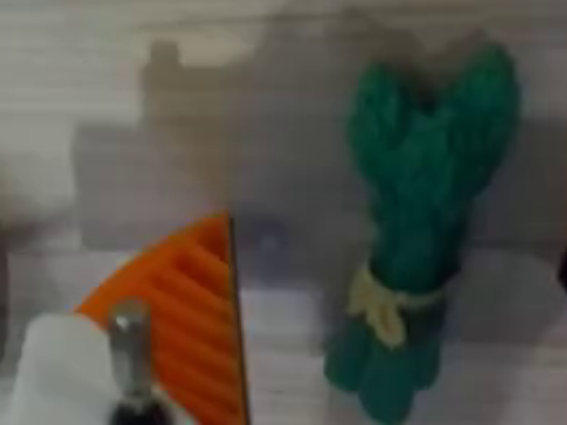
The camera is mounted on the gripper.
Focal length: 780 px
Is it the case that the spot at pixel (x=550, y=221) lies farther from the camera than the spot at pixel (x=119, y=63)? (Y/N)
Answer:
Y
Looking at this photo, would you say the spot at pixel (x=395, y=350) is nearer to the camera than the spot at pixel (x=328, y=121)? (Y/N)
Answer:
N
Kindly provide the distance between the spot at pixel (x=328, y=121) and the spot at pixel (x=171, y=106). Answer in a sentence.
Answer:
Taking depth into account, the spot at pixel (x=328, y=121) and the spot at pixel (x=171, y=106) are 1.3 inches apart.
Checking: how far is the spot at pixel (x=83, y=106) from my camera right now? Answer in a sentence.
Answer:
The spot at pixel (x=83, y=106) has a depth from the camera of 6.6 inches.
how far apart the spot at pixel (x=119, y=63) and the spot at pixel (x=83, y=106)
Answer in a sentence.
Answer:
The actual distance between the spot at pixel (x=119, y=63) and the spot at pixel (x=83, y=106) is close to 0.5 inches.
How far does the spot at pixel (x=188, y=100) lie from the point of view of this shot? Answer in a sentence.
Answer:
In this image, the depth of the spot at pixel (x=188, y=100) is roughly 6.6 inches.
